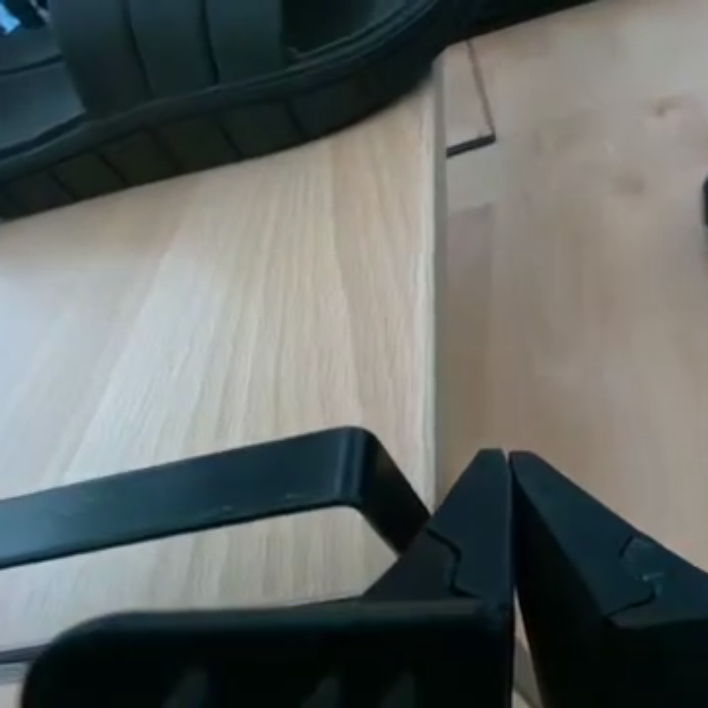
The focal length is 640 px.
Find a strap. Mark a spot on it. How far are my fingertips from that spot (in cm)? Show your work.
Where the fingertips would meet: at (507, 472), depth ≈ 11.0 cm
Strap: at (152, 50), depth ≈ 21.1 cm
Forward = object depth − fingertip depth = 21.1 − 11.0 = 10.1 cm
Right of the fingertips ≈ -10.9 cm
Down from the fingertips ≈ -12.3 cm
Distance = √(forward² + right² + down²) = √(10.1² + (-10.9)² + (-12.3)²) = 19.3 cm
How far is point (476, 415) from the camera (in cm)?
30.7
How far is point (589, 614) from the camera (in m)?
0.064
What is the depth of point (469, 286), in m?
0.373
